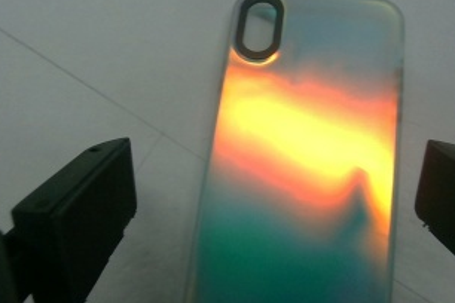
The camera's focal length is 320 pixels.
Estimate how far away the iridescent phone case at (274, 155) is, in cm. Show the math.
Real span: about 7.7 cm
Edge pixels: (209, 151), (396, 163)
Span in the image = sqrt((396 - 209)^2 + (163 - 151)^2) = 187 px
Distance = focal length * real span / span in the image = 320 * 7.7 / 187 = 13.2 cm
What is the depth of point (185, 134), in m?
0.142
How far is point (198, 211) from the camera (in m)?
0.134
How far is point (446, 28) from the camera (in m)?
0.147
